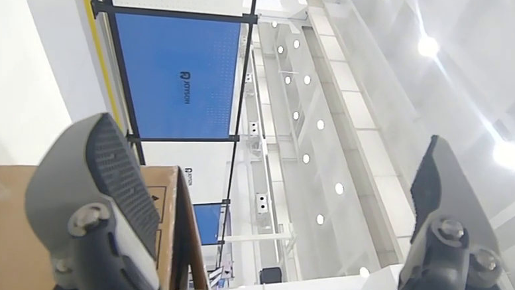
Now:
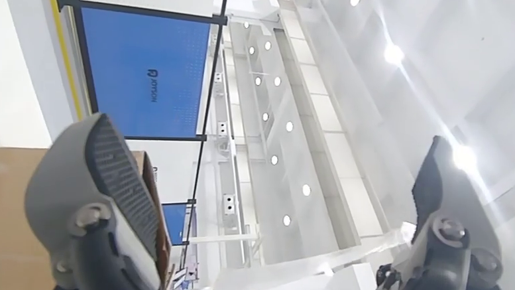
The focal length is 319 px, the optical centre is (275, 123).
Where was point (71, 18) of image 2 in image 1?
[106, 25]
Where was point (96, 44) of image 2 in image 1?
[129, 49]
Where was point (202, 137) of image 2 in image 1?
[235, 137]
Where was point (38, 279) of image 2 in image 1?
out of view
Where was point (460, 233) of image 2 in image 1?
on the gripper
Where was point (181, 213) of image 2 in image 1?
[216, 213]
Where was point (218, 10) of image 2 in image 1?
[248, 10]
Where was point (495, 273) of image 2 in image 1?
on the gripper
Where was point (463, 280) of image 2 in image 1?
on the gripper
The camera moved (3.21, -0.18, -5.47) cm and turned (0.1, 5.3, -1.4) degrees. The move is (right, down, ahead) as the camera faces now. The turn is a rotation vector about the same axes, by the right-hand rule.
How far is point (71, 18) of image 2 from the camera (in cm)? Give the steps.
Same point in image 1: (106, 25)
Lens distortion: too large to triangulate
Estimated depth ≈ 229.8 cm
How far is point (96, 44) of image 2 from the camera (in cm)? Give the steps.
Same point in image 1: (129, 49)
Lens distortion: small
With the camera's turn undone = (129, 49) rotated by (-0.1, -5.3, 1.4) degrees = (94, 42)
Parallax in x = 94 - 96 = -2 px, too small to triangulate
Estimated depth ≈ 242.3 cm
